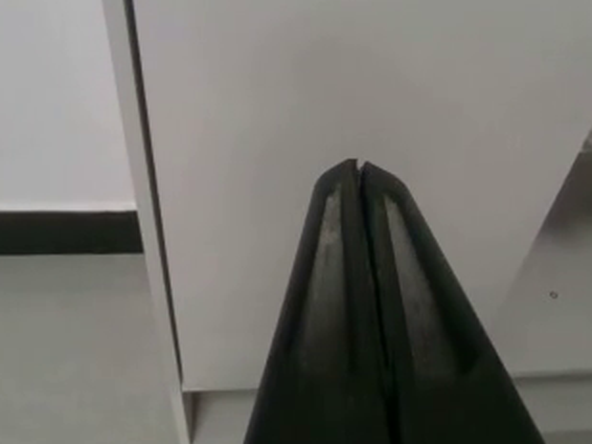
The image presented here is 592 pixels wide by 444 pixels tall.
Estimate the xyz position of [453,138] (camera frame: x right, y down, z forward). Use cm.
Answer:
(9.2, -4.9, 36.6)

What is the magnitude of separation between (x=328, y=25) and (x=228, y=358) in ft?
1.020

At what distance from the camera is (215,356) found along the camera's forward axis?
516 mm

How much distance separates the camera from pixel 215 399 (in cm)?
70.9

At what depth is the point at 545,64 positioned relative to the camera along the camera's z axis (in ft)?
1.092

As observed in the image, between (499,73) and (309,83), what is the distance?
4.08 inches

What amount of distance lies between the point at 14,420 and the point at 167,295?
1.250ft

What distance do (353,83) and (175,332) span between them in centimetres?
24.8

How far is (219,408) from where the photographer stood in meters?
0.699

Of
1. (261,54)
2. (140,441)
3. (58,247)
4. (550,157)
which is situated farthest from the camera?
(58,247)

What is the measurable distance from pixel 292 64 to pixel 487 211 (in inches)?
7.15

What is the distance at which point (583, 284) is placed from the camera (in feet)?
2.261

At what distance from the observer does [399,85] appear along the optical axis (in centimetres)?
33.3

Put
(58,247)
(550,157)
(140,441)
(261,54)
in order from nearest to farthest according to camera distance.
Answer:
(261,54) → (550,157) → (140,441) → (58,247)

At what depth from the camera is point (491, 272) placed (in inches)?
18.59

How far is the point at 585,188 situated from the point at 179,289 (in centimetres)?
56.7

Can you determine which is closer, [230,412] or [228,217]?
[228,217]

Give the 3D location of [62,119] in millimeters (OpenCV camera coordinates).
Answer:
(-262, -115, 702)

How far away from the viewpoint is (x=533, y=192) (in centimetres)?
40.9

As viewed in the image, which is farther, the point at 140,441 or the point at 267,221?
the point at 140,441

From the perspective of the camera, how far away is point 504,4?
30.4 cm

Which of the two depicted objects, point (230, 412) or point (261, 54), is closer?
point (261, 54)

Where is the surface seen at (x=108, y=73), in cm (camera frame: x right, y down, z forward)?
(-19.8, -15.6, 65.9)
